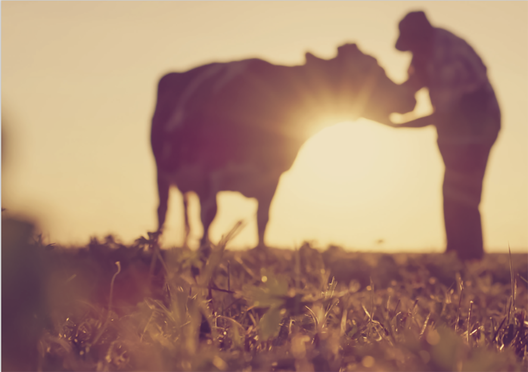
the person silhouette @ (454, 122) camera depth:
4.80 m
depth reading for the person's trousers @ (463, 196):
4.67 m
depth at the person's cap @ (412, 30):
4.72 m
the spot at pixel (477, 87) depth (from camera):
4.72 m
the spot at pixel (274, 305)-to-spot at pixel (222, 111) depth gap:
2.88 m
